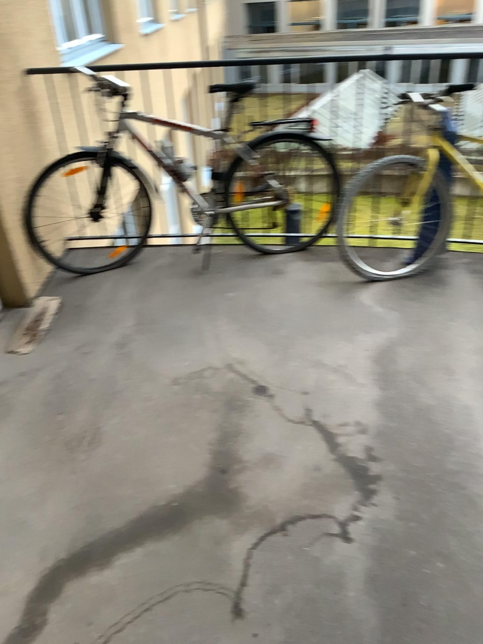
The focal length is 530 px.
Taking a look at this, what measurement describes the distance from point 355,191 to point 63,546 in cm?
199

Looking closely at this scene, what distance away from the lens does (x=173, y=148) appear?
2893mm

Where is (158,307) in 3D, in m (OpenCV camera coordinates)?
(-0.41, -0.04, 2.69)

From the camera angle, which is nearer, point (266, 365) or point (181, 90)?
point (266, 365)

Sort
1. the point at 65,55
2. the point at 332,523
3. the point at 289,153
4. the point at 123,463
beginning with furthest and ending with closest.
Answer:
1. the point at 65,55
2. the point at 289,153
3. the point at 123,463
4. the point at 332,523

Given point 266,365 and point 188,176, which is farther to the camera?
point 188,176

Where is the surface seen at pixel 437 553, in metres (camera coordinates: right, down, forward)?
(0.54, 0.65, 1.46)

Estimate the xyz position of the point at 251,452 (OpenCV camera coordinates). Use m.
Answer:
(0.04, 0.47, 1.82)

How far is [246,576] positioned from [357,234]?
2.06 meters

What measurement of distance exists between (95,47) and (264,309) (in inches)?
81.2

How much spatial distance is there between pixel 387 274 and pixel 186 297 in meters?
1.07

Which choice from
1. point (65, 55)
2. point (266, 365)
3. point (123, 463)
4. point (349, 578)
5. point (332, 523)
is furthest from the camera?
point (65, 55)

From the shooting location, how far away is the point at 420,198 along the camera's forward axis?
2723mm

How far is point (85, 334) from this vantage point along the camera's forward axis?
8.22 feet

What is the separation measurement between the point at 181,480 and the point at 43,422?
2.09 feet

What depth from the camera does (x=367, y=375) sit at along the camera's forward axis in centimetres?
214

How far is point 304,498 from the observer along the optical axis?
165 centimetres

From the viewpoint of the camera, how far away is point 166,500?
167cm

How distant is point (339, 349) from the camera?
90.2 inches

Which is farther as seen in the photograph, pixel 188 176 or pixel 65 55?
pixel 65 55

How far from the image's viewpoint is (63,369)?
2.29 meters

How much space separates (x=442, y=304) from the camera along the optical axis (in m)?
2.56

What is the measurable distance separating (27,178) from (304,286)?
152 centimetres
